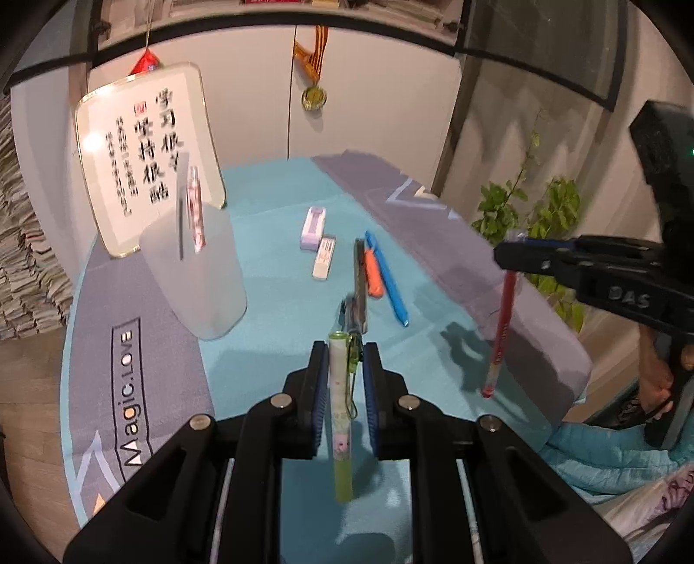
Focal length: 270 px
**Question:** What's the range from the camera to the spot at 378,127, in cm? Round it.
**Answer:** 68

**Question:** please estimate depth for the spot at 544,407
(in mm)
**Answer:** 191

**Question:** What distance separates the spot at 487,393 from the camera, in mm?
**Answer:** 195

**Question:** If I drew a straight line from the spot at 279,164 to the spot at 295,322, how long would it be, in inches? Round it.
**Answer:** 14

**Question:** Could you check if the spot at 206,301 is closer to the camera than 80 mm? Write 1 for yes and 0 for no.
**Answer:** 0

